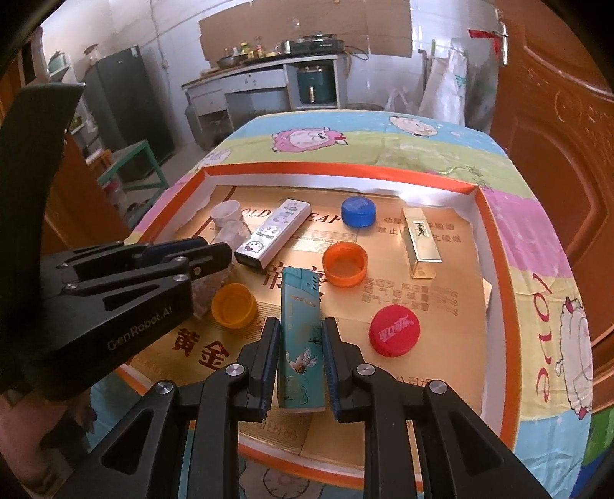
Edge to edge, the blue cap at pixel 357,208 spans 1.1 inches.
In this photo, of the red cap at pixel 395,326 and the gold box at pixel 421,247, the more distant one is the gold box.
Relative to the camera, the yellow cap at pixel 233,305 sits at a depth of 5.9 inches.
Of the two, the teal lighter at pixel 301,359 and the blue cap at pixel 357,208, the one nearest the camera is the teal lighter.
